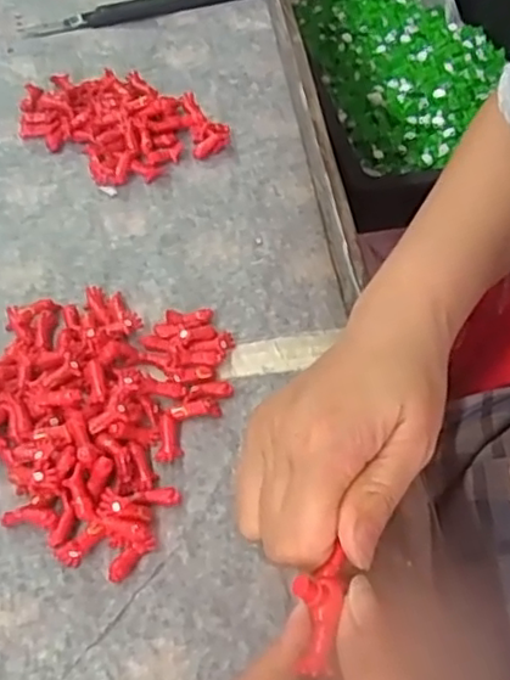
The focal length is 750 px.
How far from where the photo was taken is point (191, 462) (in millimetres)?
324

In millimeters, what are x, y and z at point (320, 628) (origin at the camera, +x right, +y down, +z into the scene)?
(21, 92, 245)

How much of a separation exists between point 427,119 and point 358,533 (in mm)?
635

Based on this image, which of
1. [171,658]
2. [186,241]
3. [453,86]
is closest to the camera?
[171,658]

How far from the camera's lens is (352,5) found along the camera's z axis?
89.9 cm

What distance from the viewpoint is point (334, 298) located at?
372mm

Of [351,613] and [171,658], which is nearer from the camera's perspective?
[351,613]

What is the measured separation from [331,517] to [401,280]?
0.12m

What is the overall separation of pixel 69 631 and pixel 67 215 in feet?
0.68

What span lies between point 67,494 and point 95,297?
101 millimetres

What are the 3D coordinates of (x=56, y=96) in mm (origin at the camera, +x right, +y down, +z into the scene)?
(-115, -142, 425)

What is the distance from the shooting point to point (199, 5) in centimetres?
49.0

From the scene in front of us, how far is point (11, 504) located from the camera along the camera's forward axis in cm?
31.2

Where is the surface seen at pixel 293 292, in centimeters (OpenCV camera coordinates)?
(1.9, -2.5, 37.2)

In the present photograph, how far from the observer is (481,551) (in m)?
0.38

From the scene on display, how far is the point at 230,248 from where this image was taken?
15.22 inches

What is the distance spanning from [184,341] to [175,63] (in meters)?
0.21

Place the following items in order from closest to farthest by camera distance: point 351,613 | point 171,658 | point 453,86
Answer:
point 351,613 → point 171,658 → point 453,86

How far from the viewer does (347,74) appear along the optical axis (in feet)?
2.67

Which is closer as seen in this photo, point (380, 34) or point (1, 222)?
point (1, 222)

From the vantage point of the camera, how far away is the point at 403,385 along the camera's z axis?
277mm

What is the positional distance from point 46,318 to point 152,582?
0.13 meters
